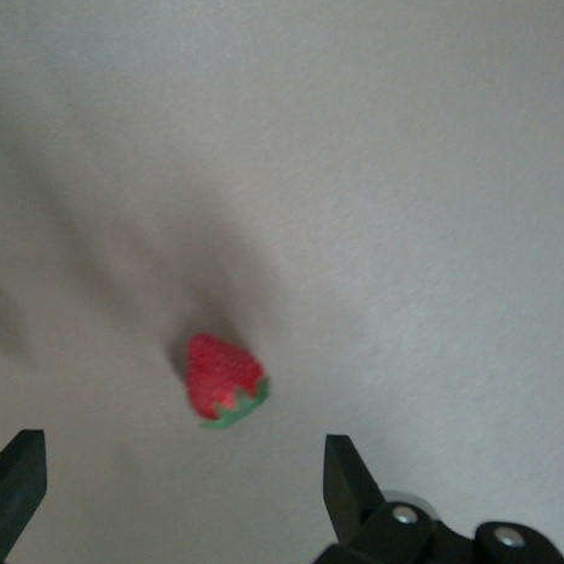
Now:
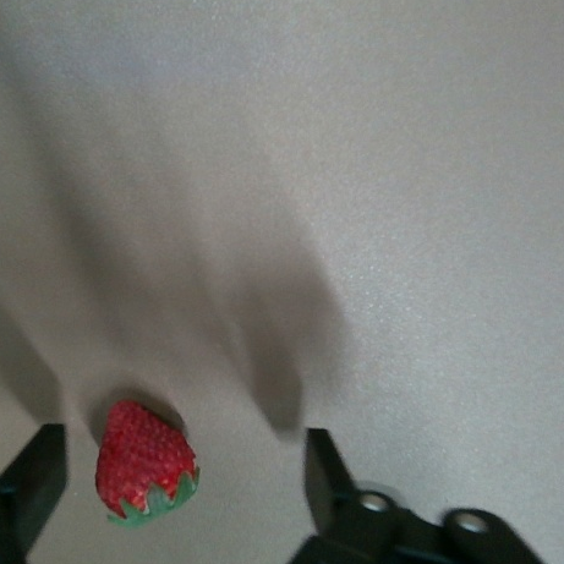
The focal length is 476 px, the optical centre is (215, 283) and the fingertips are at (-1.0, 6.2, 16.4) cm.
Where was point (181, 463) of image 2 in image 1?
[258, 370]
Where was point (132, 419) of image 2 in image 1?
[210, 343]
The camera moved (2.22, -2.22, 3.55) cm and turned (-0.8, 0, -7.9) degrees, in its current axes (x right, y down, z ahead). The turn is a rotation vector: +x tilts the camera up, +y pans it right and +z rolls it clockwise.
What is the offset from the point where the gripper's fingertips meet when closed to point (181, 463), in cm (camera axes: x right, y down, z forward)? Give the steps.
In image 1: (258, 370)
Lens distortion: small
With the camera's turn undone = (258, 370) rotated by (0.8, 0, 7.9) degrees = (246, 368)
Disparity in y = 368 - 463 = -95 px
Pixels from centre = 368 - 283 = 85 px
Depth = (focal length * move down - pixels from centre * move ahead) / disparity = (476 * (-2.22) - 85 * 3.55) / (-95) = (-1056.72 - 301.75) / (-95) = -1358.47 / (-95) = 14.3 cm
Right of the camera = (x - centre x) * depth / focal length = (181 - 215) * 14.3 / 476 = -1.0 cm
Down from the camera = (y - centre y) * depth / focal length = (463 - 283) * 14.3 / 476 = 5.4 cm
From the fingertips = (right, down, depth) - fingertips = (-1.0, 5.4, 14.3) - (-1.0, 6.2, 16.4) = (0.0, -0.8, -2.1) cm
Would the fingertips close on that exact spot? yes
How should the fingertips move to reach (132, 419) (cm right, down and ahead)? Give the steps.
In image 1: (210, 343)
Lens distortion: small
With the camera's turn undone = (210, 343) rotated by (0.8, 0, 7.9) degrees = (202, 335)
Disparity in y = 335 - 419 = -84 px
Pixels from centre = 335 - 283 = 52 px
Depth = (focal length * move down - pixels from centre * move ahead) / disparity = (476 * (-2.22) - 52 * 3.55) / (-84) = (-1056.72 - 184.6) / (-84) = -1241.32 / (-84) = 14.8 cm
Right of the camera = (x - centre x) * depth / focal length = (132 - 215) * 14.8 / 476 = -2.6 cm
Down from the camera = (y - centre y) * depth / focal length = (419 - 283) * 14.8 / 476 = 4.2 cm
From the fingertips = (right, down, depth) - fingertips = (-2.6, 4.2, 14.8) - (-1.0, 6.2, 16.4) = (-1.6, -2.0, -1.6) cm
Would the fingertips close on that exact spot? no
